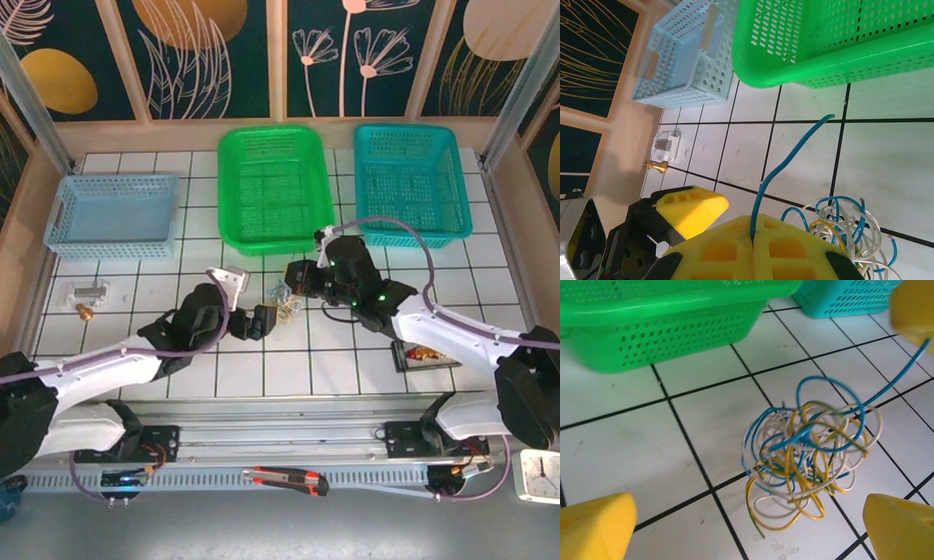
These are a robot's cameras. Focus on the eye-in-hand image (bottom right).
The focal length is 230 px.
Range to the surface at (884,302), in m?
approximately 0.391 meters
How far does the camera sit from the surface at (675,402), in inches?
approximately 9.0 inches
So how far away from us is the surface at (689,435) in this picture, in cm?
approximately 21.5 centimeters
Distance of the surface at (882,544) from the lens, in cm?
approximately 8.4 centimeters
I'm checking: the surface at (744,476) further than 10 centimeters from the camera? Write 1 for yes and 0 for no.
1
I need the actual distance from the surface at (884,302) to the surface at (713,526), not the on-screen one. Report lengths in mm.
approximately 442 millimeters
